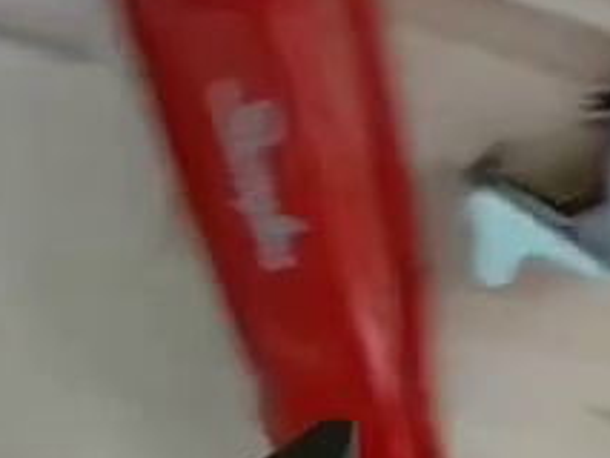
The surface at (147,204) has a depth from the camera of 26.1cm.
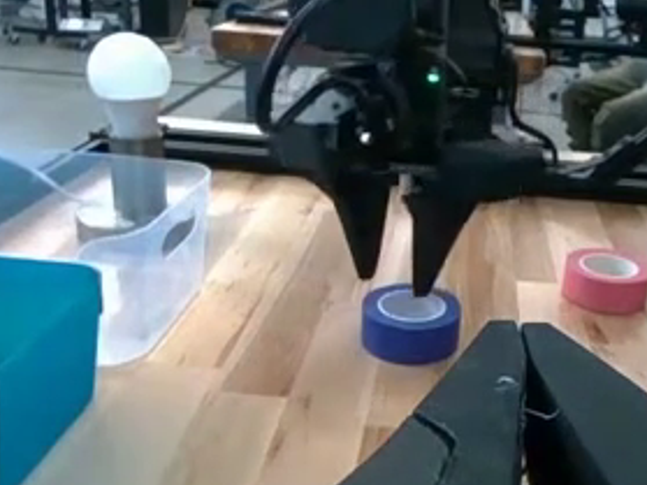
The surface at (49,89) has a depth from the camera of 444.0cm.
